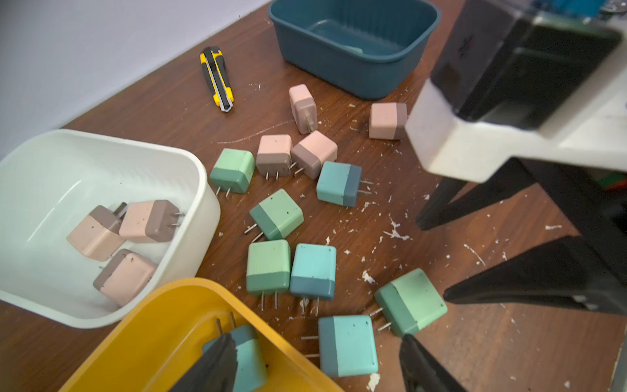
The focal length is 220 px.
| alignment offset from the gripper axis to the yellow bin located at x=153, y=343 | Left by 14 centimeters, down by 9 centimeters |
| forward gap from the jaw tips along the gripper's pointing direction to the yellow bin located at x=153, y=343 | 6 centimeters |
